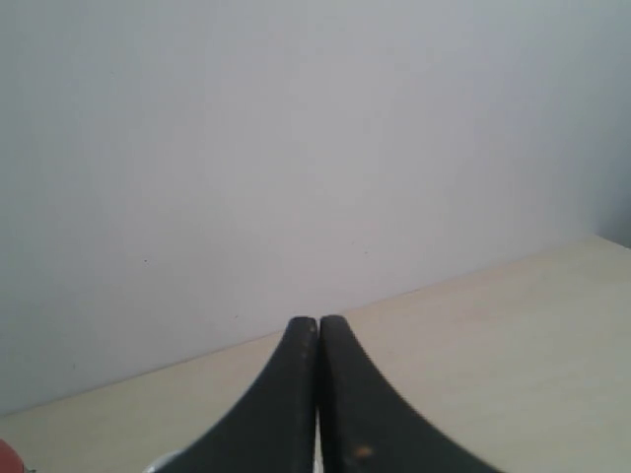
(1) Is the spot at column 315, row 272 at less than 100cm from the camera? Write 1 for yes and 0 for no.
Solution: 1
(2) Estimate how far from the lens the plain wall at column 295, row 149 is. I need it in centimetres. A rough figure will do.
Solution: About 62cm.
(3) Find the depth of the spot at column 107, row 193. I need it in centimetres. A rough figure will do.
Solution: Somewhere near 63cm.
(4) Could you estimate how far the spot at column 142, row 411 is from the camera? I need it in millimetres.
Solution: Approximately 616mm.
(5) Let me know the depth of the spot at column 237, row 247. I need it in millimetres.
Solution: About 667mm from the camera.
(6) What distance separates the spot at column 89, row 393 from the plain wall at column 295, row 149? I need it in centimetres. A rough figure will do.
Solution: I'd say 47cm.
